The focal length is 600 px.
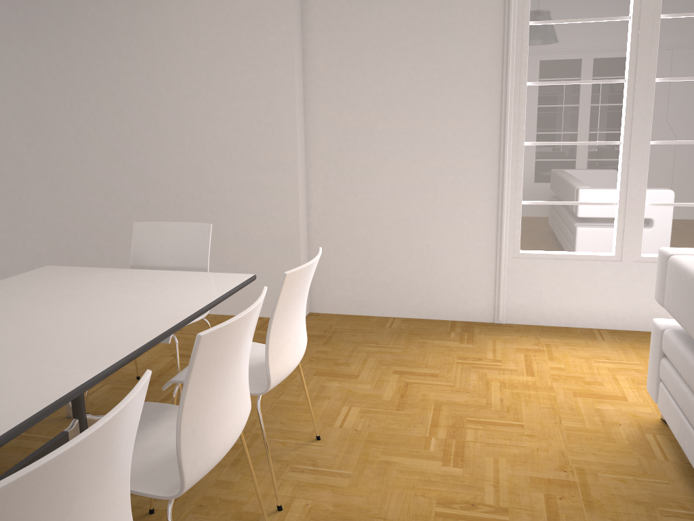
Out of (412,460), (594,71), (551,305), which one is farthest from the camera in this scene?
(551,305)

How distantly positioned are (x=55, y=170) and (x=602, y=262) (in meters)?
4.23

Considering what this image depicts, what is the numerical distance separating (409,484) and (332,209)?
2.47 m

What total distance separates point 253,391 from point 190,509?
1.72 ft

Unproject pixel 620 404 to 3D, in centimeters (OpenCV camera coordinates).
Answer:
(142, 81, 312)

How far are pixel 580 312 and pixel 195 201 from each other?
116 inches

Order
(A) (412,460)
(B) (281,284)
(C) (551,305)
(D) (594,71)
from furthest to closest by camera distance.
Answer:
(C) (551,305) → (D) (594,71) → (A) (412,460) → (B) (281,284)

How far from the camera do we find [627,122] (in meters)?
3.97

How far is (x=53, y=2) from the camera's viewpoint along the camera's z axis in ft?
14.9

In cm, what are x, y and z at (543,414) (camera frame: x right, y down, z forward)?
(99, 84, 303)

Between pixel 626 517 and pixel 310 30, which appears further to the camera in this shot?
pixel 310 30

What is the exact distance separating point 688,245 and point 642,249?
289 millimetres

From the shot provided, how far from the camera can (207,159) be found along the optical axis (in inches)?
177

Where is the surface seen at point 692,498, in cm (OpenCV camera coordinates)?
(134, 97, 233)

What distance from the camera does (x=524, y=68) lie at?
405 cm

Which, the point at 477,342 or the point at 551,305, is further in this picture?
the point at 551,305

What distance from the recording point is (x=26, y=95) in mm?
4751

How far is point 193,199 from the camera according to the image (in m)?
4.60

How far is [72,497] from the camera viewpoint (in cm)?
107

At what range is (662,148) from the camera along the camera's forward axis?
3996 millimetres

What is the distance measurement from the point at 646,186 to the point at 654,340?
1539mm

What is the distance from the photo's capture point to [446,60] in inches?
163

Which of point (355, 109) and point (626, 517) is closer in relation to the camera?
point (626, 517)
